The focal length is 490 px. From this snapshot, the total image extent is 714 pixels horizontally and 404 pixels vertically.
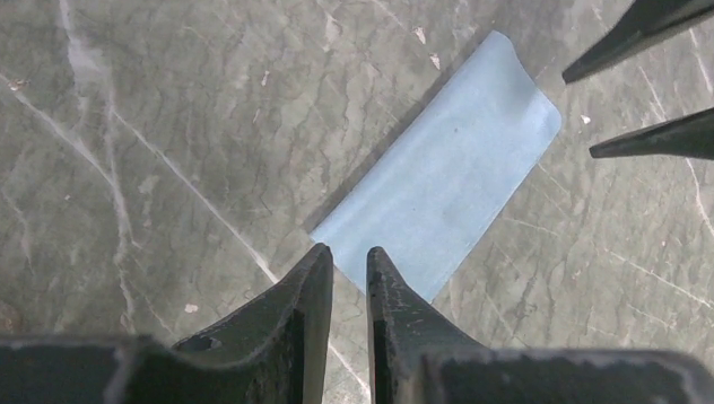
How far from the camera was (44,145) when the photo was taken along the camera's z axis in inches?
7.57

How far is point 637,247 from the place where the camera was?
0.274 metres

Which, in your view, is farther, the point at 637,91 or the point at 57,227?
the point at 637,91

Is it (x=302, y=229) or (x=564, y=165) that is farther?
(x=564, y=165)

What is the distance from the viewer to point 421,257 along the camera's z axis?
235 millimetres

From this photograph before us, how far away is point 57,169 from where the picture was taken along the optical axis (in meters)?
0.193

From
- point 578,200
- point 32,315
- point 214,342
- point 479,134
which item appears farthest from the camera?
point 578,200

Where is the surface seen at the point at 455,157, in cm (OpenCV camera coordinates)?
(4.9, -2.2, 23.8)

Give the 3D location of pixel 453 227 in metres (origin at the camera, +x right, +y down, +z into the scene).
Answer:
(0.048, 0.013, 0.240)

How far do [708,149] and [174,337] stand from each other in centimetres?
20.8

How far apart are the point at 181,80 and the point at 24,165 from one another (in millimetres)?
68

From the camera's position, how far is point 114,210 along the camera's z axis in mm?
199

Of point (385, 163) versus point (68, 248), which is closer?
point (68, 248)

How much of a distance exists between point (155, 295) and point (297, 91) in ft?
0.348

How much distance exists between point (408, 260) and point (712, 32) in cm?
24.6

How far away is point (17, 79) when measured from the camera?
190 millimetres

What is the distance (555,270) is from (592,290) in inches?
1.08

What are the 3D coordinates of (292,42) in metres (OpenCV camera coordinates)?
(-0.029, -0.072, 0.221)

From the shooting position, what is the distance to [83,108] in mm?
196

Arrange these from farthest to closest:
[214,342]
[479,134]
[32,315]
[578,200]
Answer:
1. [578,200]
2. [479,134]
3. [32,315]
4. [214,342]

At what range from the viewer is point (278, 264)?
0.217 m

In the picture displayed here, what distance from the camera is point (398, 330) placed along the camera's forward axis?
0.083 metres

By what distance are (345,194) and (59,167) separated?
0.117 meters
